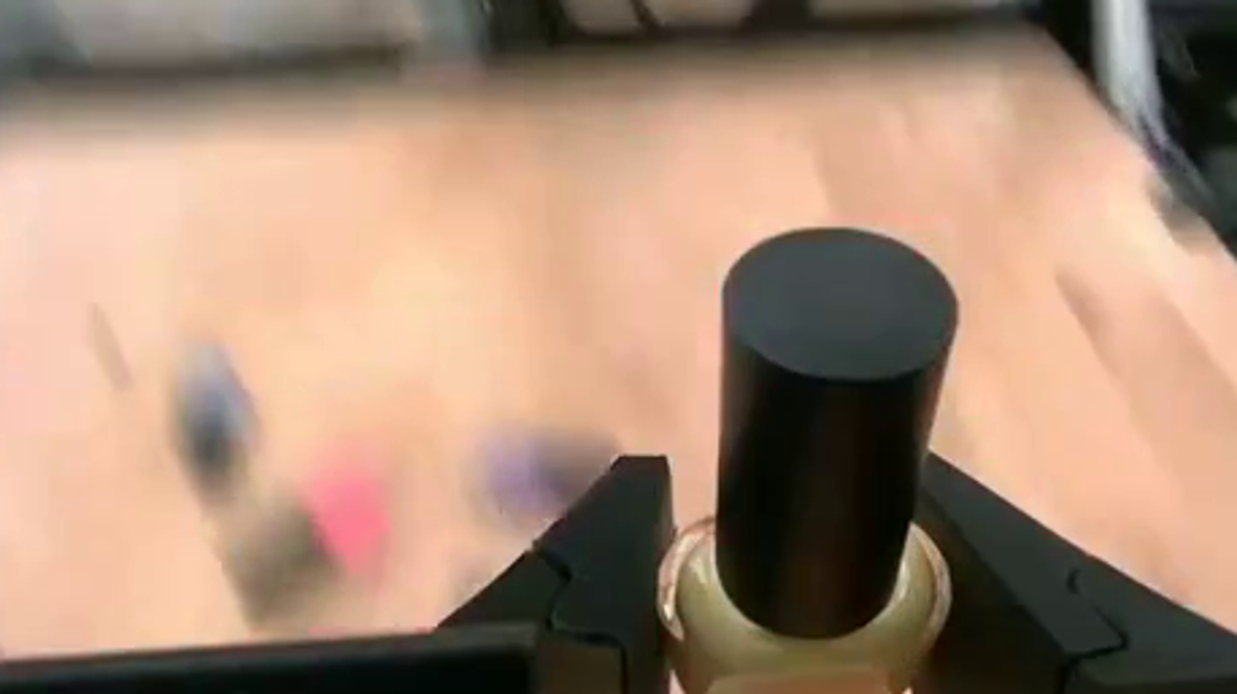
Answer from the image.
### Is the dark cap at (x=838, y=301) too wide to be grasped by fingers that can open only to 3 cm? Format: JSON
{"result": false}

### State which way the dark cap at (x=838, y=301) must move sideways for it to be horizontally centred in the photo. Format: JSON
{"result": "left"}

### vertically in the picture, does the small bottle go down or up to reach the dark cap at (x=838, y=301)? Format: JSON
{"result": "up"}

